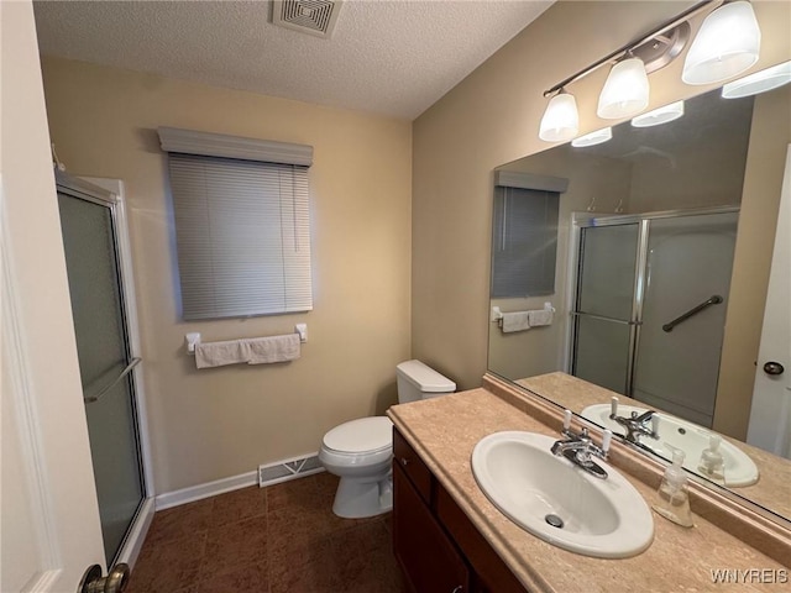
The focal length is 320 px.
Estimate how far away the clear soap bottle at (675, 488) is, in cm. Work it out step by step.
Edge pixels: (673, 449), (683, 527)
Physical size ≈ 18.8 cm
Apparent size = √((683 − 673)² + (527 − 449)²) = 79 px
Distance from the camera = focal length × physical size / apparent size = 320 × 18.8 / 79 = 76.2 cm
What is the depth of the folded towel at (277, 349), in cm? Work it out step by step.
Edge pixels: (248, 352), (300, 346)
Physical size ≈ 31.7 cm
Apparent size = √((300 − 248)² + (352 − 346)²) = 52 px
Distance from the camera = focal length × physical size / apparent size = 320 × 31.7 / 52 = 195.1 cm
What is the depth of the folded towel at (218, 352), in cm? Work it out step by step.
Edge pixels: (194, 356), (248, 350)
Physical size ≈ 30.7 cm
Apparent size = √((248 − 194)² + (356 − 350)²) = 54 px
Distance from the camera = focal length × physical size / apparent size = 320 × 30.7 / 54 = 181.9 cm
